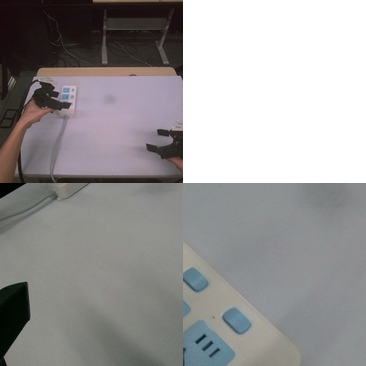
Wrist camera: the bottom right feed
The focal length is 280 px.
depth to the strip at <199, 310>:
18.7 cm.
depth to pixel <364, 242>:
28.0 cm.
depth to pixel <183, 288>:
19.4 cm.
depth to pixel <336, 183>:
31.9 cm.
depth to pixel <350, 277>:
25.5 cm.
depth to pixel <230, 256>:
24.9 cm.
